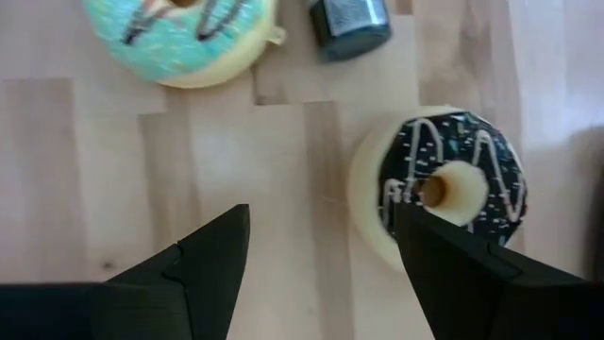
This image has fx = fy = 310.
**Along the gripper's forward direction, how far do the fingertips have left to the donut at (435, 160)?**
3.1 cm

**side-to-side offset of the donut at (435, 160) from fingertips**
Right: 4.8 cm

